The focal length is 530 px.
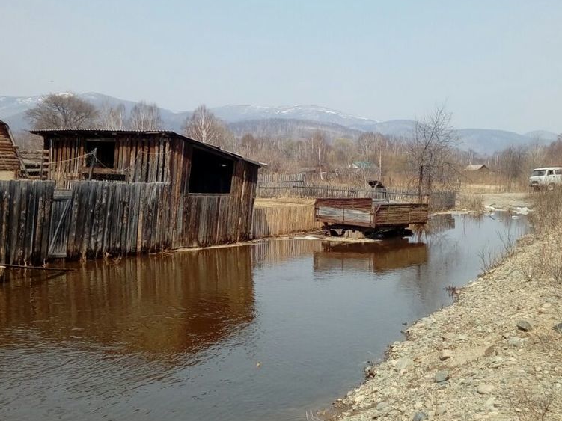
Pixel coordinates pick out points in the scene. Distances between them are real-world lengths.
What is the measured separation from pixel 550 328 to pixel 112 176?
17412mm

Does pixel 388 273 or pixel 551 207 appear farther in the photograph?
pixel 551 207

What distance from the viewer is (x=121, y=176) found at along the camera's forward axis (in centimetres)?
2049

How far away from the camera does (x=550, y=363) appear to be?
234 inches

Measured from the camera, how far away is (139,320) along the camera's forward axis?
11.0 metres

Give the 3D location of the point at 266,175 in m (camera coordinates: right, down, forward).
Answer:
(-1.34, -3.38, 51.12)

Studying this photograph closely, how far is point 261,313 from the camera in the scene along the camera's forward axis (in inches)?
470

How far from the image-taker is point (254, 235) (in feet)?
78.9

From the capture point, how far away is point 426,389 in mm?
6688

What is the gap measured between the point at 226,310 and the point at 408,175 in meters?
57.8

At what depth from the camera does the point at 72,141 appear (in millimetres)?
21450

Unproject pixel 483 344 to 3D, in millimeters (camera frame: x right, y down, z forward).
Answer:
(3050, 2014, 7874)

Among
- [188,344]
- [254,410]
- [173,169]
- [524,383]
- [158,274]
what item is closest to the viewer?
[524,383]

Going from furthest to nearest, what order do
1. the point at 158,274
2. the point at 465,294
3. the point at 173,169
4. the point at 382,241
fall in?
the point at 382,241 → the point at 173,169 → the point at 158,274 → the point at 465,294

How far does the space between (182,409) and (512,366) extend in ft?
13.9

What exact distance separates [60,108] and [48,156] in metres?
55.3

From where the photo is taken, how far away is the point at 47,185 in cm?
1584

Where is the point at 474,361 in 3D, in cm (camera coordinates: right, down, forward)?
(265, 206, 715)

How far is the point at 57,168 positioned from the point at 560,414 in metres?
20.8

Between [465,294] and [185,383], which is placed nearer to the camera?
[185,383]

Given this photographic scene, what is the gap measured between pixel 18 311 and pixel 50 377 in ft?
13.0

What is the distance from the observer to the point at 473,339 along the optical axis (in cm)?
831

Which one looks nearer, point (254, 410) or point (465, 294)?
point (254, 410)
